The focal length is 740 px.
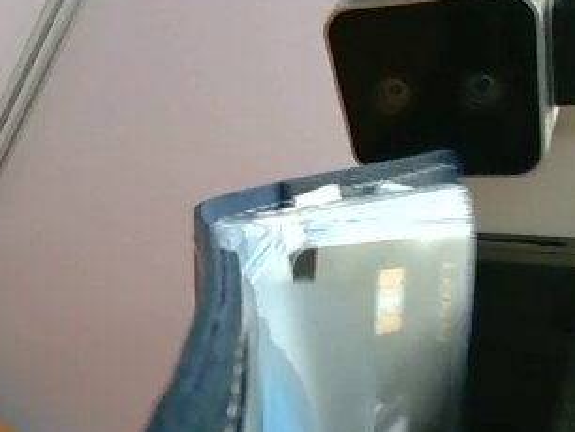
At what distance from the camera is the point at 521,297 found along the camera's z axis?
0.528 ft

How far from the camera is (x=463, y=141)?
0.535 ft

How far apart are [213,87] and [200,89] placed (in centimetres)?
1.6

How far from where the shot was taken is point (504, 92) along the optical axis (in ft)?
0.505

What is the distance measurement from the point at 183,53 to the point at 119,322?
324 millimetres

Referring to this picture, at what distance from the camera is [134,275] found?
0.858m

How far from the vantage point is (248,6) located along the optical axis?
84.8 cm

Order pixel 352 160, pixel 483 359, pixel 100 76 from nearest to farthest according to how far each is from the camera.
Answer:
pixel 483 359 < pixel 352 160 < pixel 100 76

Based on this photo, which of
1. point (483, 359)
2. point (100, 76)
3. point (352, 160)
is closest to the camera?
point (483, 359)

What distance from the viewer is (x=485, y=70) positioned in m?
0.152

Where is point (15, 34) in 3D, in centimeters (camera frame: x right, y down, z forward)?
(-32.0, -21.3, 86.0)

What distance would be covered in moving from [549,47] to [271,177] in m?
0.684

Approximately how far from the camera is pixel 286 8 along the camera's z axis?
838 millimetres

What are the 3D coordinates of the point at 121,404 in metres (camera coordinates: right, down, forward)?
(-0.197, 0.224, 0.848)

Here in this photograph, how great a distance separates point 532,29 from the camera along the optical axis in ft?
0.474

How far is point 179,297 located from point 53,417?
222mm

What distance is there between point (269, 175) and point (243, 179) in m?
0.031

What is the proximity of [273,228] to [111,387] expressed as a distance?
31.63 inches

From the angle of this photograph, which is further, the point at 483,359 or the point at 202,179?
the point at 202,179

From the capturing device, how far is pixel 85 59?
35.04 inches

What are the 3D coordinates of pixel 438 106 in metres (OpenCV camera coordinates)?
(0.032, -0.023, 0.160)
